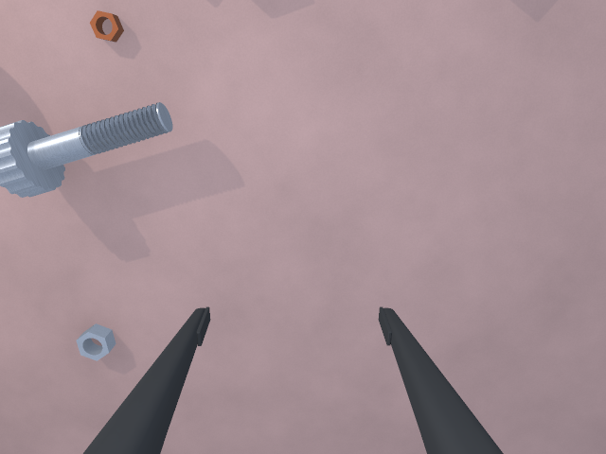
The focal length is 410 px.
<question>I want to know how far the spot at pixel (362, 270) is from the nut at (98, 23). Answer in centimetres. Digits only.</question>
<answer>20.0</answer>
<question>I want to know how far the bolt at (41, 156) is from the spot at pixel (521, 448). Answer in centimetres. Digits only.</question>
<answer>36.4</answer>
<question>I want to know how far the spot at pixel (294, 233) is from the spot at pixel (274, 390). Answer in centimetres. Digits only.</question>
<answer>11.7</answer>
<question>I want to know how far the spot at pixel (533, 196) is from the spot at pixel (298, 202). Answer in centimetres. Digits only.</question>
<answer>13.7</answer>
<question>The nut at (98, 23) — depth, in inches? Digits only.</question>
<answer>8.3</answer>
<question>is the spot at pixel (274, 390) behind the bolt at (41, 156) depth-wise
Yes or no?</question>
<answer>Yes.</answer>
